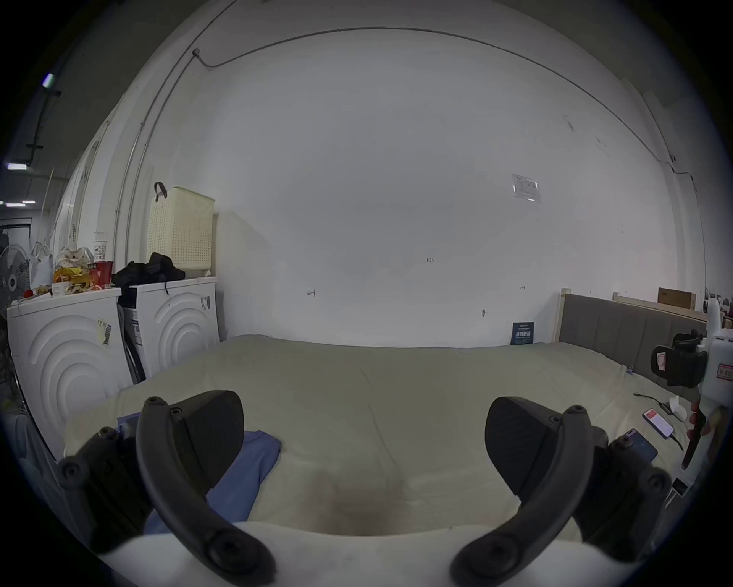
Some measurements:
The z-distance from the camera to the shirt at <250, 468> is 29.3 centimeters.
The spot at pixel <450, 354> has a depth from the camera of 96.7 centimeters.
Straight-line distance, the spot at pixel <436, 306> to the shirt at <250, 468>: 107.1 centimeters.
